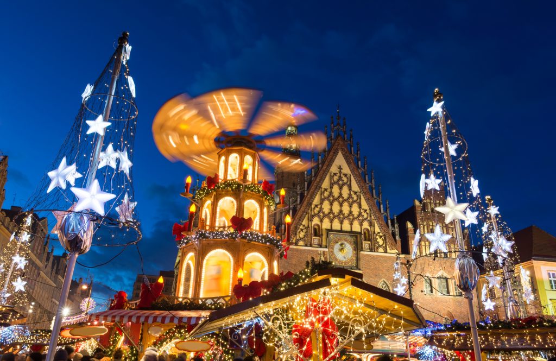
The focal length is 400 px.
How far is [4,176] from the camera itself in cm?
3434

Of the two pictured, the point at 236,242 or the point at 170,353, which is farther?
the point at 236,242

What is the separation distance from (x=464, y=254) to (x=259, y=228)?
11.5m

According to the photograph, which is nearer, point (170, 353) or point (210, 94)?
point (170, 353)

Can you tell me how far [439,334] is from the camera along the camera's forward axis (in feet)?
40.9

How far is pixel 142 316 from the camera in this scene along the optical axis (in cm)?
1424

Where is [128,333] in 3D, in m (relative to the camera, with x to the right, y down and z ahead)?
(-6.17, 6.32, 16.59)

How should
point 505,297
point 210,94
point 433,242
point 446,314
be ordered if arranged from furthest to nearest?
point 446,314 > point 505,297 > point 210,94 > point 433,242

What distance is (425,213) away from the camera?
30.5m

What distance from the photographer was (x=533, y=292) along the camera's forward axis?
29875 millimetres

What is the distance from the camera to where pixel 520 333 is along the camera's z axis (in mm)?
10961

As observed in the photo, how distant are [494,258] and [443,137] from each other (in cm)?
1551

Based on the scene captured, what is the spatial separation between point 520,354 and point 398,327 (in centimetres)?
746

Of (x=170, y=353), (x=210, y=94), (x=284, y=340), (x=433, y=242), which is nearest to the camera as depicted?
(x=284, y=340)

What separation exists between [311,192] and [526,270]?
1801 cm

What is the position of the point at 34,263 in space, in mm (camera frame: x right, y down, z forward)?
(-29170, 9886, 48188)

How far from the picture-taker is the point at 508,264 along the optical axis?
17.3 meters

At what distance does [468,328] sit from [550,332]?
2.04m

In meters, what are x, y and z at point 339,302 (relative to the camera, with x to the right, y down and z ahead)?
(1.38, 2.76, 9.08)

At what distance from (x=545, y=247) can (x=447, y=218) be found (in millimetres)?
28468

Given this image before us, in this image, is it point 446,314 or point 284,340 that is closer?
point 284,340

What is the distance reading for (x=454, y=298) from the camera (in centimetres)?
2853

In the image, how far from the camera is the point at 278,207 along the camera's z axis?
19.8 m
